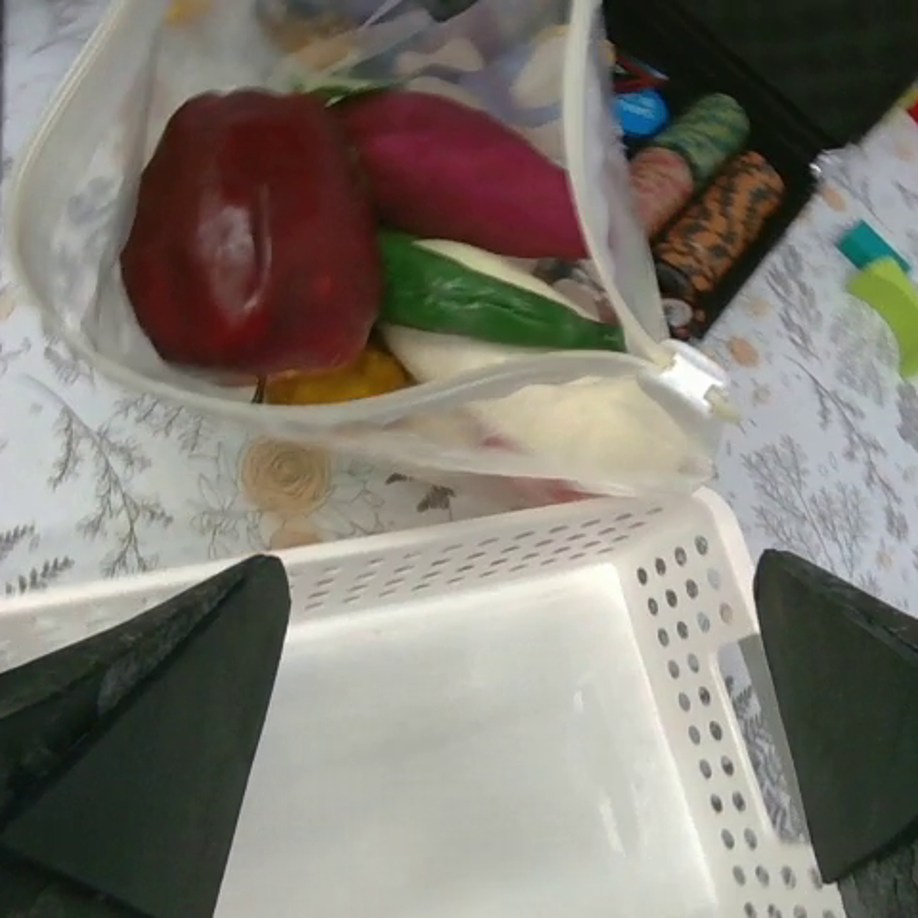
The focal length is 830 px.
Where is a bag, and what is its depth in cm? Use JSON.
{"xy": [88, 192], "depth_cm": 20.1}
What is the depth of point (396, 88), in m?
0.260
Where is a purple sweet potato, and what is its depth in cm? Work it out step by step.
Position in the image: (461, 173)
Edges: (450, 237), (478, 110)
Span in pixels = √((478 - 450)² + (237 - 110)²) = 130 px
Real span ≈ 4.0 cm
Distance from the camera = focal length × real span / span in pixels = 830 × 4.0 / 130 = 25.5 cm
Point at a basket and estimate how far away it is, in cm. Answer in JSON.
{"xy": [471, 727], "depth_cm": 35.3}
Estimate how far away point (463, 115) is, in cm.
25.9
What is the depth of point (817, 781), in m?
0.118
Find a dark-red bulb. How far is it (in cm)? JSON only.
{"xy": [241, 230], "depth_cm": 21.2}
